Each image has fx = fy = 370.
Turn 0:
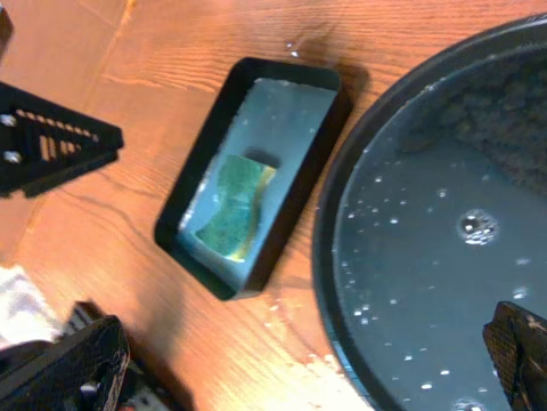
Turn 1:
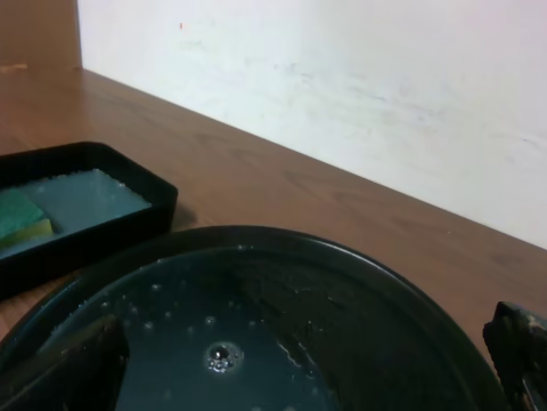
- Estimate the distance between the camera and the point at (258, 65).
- 26.2 inches
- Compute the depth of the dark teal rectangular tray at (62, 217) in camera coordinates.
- 16.1 inches
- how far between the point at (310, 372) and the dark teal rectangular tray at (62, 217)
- 12.0 inches
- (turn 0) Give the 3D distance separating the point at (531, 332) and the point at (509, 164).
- 9.8 inches
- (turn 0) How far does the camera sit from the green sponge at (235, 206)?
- 16.8 inches
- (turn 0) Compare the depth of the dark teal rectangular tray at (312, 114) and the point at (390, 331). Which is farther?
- the dark teal rectangular tray at (312, 114)
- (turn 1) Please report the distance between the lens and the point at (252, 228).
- 16.2 inches
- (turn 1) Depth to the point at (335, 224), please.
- 19.0 inches
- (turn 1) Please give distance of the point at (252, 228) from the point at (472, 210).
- 14.1 inches
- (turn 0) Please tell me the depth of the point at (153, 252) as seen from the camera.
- 21.3 inches
